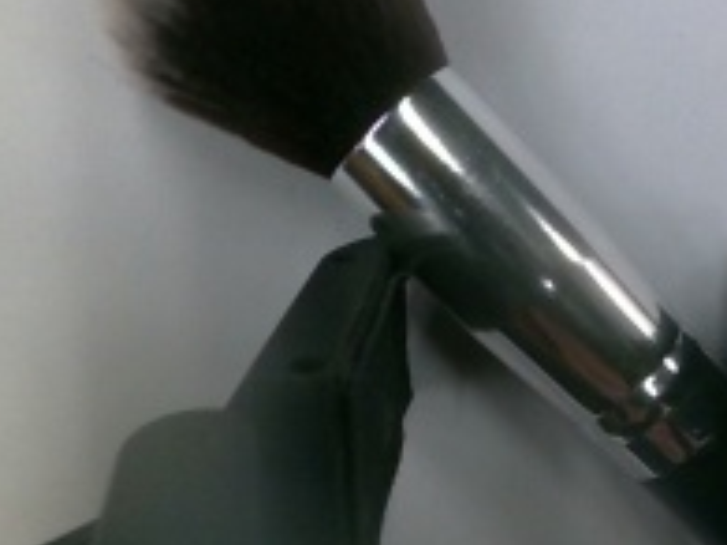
From the camera's point of view, is the spot at (169,214) or the makeup brush located at (471,222) farther away?
(1) the spot at (169,214)
(2) the makeup brush located at (471,222)
=> (1) the spot at (169,214)
What's farther from the viewpoint: the spot at (117,218) or the spot at (568,259)?
(1) the spot at (117,218)
(2) the spot at (568,259)
=> (1) the spot at (117,218)
Find the distance between the spot at (583,255) and the camera.
(1) 0.137 m
(2) 0.243 m
(3) 0.044 m
(4) 0.078 m
=> (4) 0.078 m
